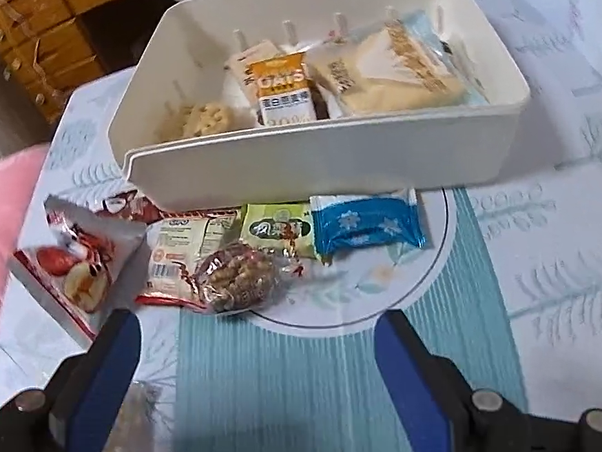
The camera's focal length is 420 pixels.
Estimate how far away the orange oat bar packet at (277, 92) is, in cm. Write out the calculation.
Actual size ~ 4.6 cm
Opposite edges: (256, 97), (310, 85)
Apparent size = sqrt((310 - 256)**2 + (97 - 85)**2) = 55 px
Depth = focal length * actual size / apparent size = 420 * 4.6 / 55 = 35.1 cm
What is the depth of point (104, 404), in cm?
8.5
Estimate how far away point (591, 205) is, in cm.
26.3
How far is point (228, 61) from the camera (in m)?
0.484
